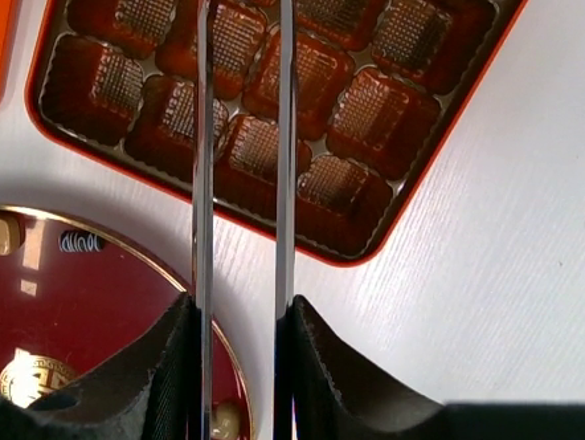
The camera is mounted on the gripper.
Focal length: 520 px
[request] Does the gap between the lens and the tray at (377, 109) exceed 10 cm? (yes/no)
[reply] yes
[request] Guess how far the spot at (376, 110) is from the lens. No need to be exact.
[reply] About 26 cm from the camera.
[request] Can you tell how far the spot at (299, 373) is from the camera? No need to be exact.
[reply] I'd estimate 9 cm.
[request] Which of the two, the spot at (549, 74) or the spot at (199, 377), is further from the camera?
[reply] The spot at (549, 74) is the more distant one.
